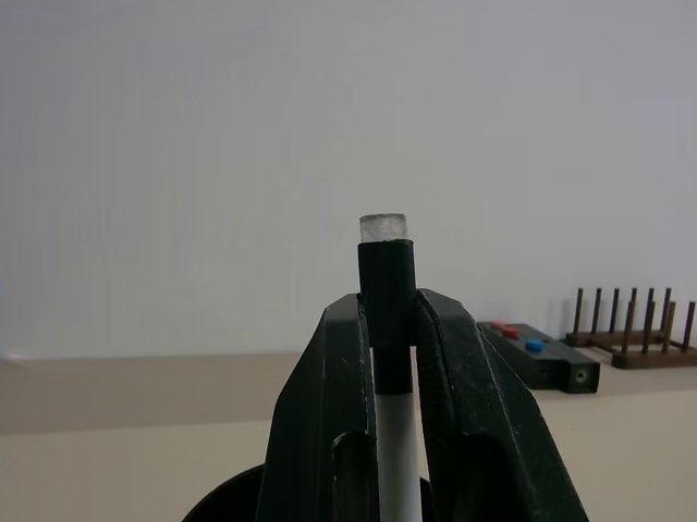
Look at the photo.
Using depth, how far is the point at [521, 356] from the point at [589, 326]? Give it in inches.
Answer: About 10.6 inches apart.
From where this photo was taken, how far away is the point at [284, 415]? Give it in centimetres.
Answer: I'd estimate 6.5 centimetres.
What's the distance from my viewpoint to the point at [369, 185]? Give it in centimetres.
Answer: It's 60.9 centimetres away.
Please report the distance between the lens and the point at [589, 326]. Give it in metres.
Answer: Looks like 0.734 metres.
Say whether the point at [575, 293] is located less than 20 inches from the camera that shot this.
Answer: no
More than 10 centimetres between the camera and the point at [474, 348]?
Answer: no
